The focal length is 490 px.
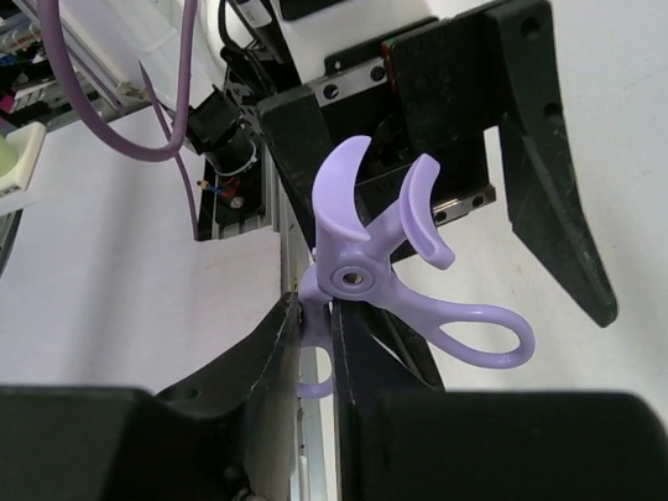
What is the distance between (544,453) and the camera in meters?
0.031

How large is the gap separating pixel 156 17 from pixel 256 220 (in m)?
0.258

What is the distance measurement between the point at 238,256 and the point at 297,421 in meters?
0.224

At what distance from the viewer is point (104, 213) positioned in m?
0.758

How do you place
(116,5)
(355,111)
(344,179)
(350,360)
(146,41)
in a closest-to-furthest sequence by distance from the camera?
(350,360) → (344,179) → (355,111) → (116,5) → (146,41)

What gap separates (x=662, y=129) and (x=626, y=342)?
0.764ft

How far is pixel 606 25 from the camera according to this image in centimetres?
57.7

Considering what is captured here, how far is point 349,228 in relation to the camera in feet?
0.369

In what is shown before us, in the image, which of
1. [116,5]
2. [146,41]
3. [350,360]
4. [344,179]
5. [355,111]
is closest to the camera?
[350,360]

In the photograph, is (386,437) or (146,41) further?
(146,41)

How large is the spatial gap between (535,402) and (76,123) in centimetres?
110.6

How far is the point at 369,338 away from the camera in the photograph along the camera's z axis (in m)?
0.106

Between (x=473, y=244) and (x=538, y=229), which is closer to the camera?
(x=538, y=229)

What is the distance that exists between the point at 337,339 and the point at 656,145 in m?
0.495

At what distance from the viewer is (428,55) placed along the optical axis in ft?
0.616

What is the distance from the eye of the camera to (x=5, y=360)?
65.4 centimetres

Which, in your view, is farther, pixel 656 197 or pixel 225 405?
pixel 656 197

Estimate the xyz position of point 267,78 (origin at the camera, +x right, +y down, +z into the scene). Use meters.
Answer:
(-0.040, -0.104, 0.294)

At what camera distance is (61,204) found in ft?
2.688

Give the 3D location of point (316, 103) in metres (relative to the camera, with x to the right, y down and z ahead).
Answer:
(-0.007, -0.054, 0.178)

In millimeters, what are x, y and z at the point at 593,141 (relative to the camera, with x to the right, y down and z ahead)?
(269, -113, 496)

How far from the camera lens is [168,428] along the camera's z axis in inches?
1.66

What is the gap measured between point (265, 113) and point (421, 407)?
157mm
